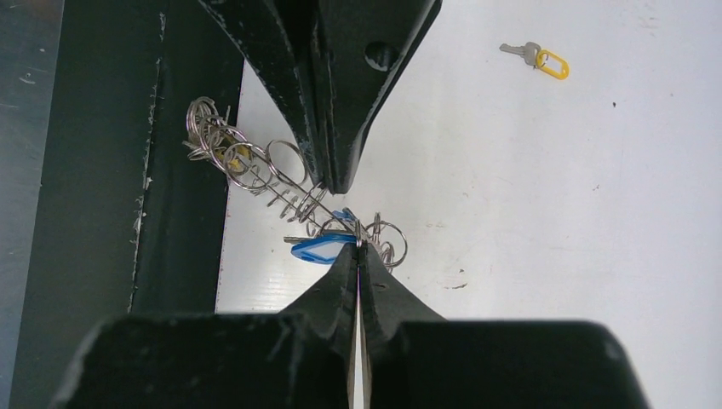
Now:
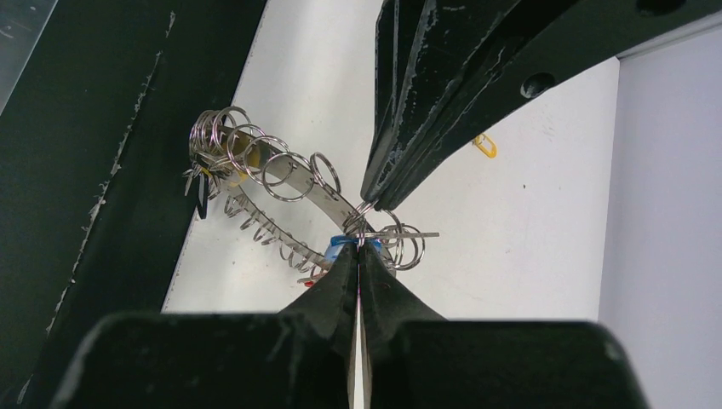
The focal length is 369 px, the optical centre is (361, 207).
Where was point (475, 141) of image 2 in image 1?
[537, 65]
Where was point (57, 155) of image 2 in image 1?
[96, 181]
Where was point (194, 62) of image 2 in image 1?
[194, 59]
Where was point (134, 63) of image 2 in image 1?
[138, 77]
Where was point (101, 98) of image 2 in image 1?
[118, 119]
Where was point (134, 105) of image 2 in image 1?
[147, 118]
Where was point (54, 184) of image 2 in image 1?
[100, 207]
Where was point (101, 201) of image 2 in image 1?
[141, 214]
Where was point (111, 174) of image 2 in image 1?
[144, 188]
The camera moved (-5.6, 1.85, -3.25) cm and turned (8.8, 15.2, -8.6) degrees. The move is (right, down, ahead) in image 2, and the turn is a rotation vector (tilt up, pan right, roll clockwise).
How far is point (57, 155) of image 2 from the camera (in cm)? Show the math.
In image 1: (96, 181)
Lens distortion: small
With the camera's turn undone = (96, 181) rotated by (-8.8, -15.2, 8.6) degrees = (-83, 180)
Disparity in x = -83 - 57 = -140 px
Pixels from centre = -83 - 361 = -444 px
Depth = (focal length * move right - pixels from centre * move ahead) / disparity = (369 * (-5.6) - (-444) * (-3.25)) / (-140) = (-2066.4 - 1443) / (-140) = -3509.4 / (-140) = 25.1 cm
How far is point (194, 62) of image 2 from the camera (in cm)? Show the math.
In image 1: (194, 59)
Lens distortion: small
With the camera's turn undone = (194, 59) rotated by (-8.8, -15.2, 8.6) degrees = (96, 70)
Disparity in x = 96 - 194 = -98 px
Pixels from centre = 96 - 361 = -265 px
Depth = (focal length * move right - pixels from centre * move ahead) / disparity = (369 * (-5.6) - (-265) * (-3.25)) / (-98) = (-2066.4 - 861.25) / (-98) = -2927.65 / (-98) = 29.9 cm
